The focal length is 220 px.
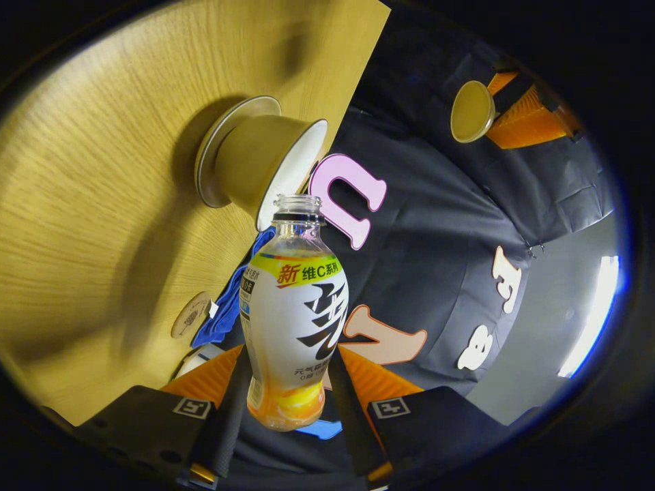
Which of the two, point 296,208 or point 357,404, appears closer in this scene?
point 357,404

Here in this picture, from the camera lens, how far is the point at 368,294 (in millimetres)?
661

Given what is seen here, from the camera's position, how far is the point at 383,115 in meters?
0.696

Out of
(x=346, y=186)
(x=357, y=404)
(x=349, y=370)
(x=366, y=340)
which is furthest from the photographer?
(x=346, y=186)

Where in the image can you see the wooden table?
(80,204)

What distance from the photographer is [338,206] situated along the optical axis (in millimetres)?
730

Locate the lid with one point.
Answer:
(470, 112)

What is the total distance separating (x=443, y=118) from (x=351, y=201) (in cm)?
60.8

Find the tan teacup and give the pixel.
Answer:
(256, 167)

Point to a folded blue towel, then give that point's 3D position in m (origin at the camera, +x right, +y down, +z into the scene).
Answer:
(226,307), at (-0.207, 0.146, 0.397)

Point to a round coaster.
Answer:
(190,315)

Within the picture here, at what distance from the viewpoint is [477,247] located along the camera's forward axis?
29.60 inches

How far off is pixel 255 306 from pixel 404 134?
0.881 metres

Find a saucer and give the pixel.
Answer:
(208, 173)

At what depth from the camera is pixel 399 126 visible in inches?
27.74

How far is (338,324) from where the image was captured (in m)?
0.097

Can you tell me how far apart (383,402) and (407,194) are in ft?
2.553

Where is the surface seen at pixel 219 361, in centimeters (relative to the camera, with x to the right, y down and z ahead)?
(-5.7, 7.3, 9.3)

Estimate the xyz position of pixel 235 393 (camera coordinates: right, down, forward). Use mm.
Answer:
(-38, 76, 70)

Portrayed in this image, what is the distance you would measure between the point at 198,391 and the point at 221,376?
1.8 cm

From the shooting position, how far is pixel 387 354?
60.9cm

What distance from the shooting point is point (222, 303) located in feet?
1.276
